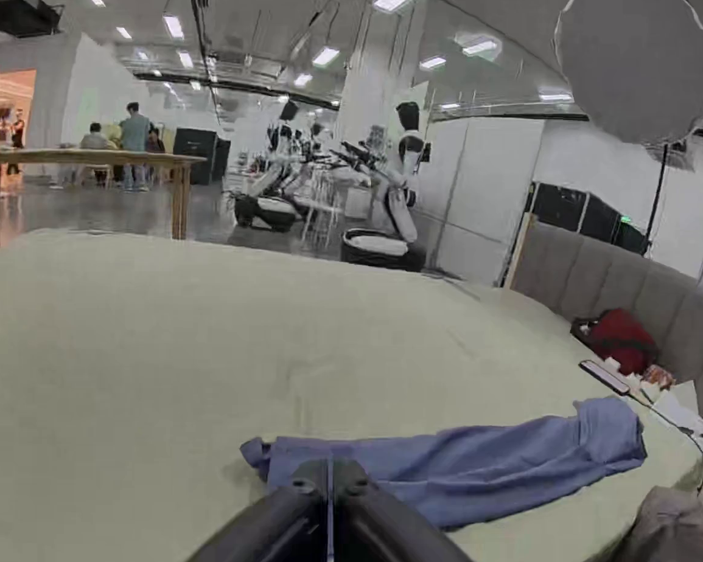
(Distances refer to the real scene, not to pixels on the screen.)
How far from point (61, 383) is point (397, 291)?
0.89 metres

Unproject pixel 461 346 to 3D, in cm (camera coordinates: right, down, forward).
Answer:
(24.4, 14.2, 73.6)

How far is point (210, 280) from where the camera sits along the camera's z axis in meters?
0.78

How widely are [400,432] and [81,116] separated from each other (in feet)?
25.29

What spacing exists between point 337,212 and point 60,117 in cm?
561.7

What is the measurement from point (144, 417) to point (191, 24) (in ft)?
28.17

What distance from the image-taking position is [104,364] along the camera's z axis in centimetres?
37.9

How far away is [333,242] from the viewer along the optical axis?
3.83m

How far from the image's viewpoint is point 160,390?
0.37 meters

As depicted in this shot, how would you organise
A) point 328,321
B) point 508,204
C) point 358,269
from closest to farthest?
point 328,321, point 358,269, point 508,204

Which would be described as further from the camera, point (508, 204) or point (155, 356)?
point (508, 204)

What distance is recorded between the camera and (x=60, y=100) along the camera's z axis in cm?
422.8

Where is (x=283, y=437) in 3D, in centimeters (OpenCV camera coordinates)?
(-6.9, 16.0, 32.6)

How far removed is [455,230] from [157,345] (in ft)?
11.49

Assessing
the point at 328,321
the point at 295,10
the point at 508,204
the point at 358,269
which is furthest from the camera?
the point at 295,10

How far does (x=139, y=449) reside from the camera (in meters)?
0.27

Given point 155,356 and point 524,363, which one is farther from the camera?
point 524,363

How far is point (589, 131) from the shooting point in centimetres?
597.9

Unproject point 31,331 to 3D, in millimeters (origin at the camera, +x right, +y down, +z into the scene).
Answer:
(-503, 68, 386)

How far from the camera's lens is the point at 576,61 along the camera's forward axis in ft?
4.07

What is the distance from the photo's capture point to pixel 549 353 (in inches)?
33.10

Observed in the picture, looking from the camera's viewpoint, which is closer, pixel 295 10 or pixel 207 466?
pixel 207 466

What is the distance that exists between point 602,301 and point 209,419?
4.240ft
